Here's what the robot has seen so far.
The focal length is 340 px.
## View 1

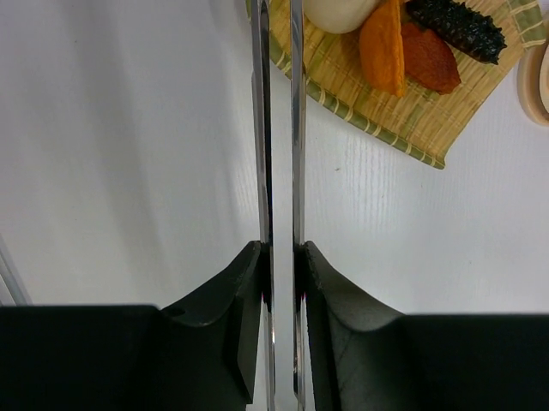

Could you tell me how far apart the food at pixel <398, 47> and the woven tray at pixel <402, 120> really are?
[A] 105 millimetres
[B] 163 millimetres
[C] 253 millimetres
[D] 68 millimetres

[D] 68 millimetres

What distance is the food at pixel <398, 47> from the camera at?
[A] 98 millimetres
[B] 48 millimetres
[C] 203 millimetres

[C] 203 millimetres

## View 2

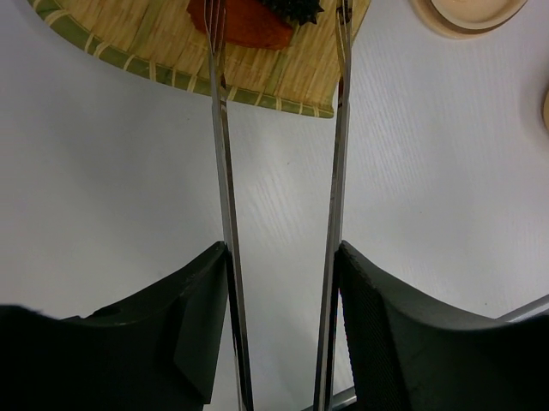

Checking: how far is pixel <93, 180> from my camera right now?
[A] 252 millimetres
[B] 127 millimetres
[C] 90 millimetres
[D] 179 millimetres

[A] 252 millimetres

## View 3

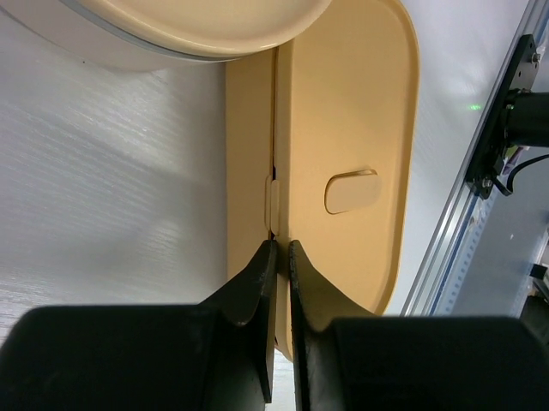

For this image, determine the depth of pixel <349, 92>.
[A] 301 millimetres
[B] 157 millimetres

[B] 157 millimetres

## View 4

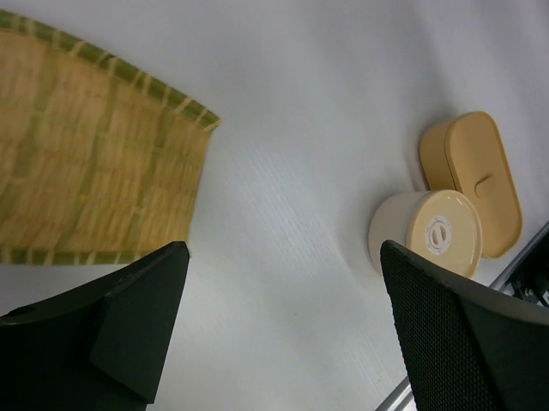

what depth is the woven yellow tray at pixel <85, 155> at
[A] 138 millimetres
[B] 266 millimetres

[B] 266 millimetres

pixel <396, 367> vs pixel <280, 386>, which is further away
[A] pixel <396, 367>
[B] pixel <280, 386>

[A] pixel <396, 367>

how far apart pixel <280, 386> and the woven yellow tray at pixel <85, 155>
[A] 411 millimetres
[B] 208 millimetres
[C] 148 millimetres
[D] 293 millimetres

[D] 293 millimetres

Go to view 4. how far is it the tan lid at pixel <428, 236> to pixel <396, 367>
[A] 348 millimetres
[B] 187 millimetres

[B] 187 millimetres

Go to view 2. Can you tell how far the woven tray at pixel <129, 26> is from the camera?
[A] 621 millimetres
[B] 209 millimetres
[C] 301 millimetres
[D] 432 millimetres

[B] 209 millimetres

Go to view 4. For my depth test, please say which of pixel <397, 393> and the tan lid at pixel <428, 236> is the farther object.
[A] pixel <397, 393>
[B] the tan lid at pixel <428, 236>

[A] pixel <397, 393>

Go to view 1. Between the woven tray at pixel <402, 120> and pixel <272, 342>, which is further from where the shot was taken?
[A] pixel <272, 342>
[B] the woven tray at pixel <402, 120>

[A] pixel <272, 342>

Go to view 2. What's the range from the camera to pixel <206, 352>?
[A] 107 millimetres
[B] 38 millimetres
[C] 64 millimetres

[A] 107 millimetres

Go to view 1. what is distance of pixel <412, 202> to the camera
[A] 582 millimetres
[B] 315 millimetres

[B] 315 millimetres

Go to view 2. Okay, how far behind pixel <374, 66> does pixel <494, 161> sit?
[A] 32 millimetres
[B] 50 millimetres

[B] 50 millimetres

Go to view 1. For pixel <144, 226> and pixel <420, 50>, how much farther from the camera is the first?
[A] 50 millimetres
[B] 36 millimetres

[B] 36 millimetres

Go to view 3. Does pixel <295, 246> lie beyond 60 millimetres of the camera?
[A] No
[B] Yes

[B] Yes

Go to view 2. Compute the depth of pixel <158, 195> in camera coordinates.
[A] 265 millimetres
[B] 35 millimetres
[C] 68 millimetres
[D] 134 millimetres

[A] 265 millimetres

